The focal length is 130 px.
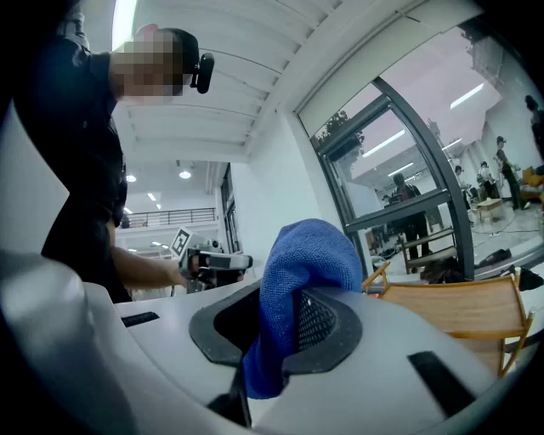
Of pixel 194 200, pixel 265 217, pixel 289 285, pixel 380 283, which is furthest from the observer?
pixel 194 200

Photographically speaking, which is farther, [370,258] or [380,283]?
[370,258]

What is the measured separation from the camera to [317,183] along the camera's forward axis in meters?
1.148

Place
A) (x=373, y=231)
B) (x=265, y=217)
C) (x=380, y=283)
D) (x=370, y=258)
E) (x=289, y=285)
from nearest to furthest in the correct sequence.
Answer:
(x=289, y=285), (x=380, y=283), (x=370, y=258), (x=265, y=217), (x=373, y=231)

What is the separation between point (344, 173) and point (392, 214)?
0.587 meters

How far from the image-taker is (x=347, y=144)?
42.07 inches

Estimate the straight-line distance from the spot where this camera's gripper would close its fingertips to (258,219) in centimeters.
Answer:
198.2

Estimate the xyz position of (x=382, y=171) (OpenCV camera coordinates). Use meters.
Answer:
(0.866, -0.377, 0.856)

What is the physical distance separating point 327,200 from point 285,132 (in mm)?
926

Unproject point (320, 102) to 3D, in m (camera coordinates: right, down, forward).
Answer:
(0.489, -1.284, 1.116)

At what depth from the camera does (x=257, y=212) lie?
2.120 meters

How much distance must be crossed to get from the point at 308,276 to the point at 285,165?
144.6 cm

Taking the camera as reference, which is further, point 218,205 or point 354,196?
point 218,205

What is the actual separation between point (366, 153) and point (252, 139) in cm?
174.2

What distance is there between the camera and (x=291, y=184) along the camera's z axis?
1320 mm

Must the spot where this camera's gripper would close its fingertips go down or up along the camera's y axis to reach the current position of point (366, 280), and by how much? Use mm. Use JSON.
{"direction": "down", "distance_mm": 262}

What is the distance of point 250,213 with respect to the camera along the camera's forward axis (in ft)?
7.775

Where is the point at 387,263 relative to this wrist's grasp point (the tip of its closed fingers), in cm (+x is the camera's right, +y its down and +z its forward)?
(64.5, 22.1, 47.9)

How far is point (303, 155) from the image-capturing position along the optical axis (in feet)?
3.898

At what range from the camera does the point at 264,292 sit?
0.267 feet

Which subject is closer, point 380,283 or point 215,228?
point 380,283

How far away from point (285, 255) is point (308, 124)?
5.650 feet

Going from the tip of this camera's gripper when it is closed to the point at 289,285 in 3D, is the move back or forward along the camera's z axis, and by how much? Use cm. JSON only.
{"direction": "back", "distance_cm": 2.7}

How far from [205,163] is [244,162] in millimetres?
3711

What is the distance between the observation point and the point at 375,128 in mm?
818

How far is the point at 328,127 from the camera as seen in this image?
3.678ft

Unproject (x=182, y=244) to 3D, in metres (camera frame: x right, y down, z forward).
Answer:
(-0.204, 0.059, 0.236)
